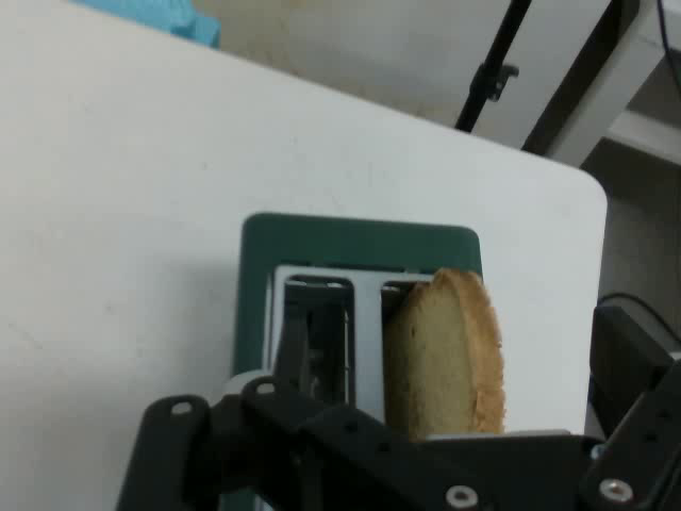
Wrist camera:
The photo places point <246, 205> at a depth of 53 centimeters.
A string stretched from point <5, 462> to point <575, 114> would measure 101 centimeters.
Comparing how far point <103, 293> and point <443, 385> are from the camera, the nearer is point <443, 385>.
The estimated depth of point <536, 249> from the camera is 55 centimeters.
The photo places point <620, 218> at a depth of 129 centimeters.
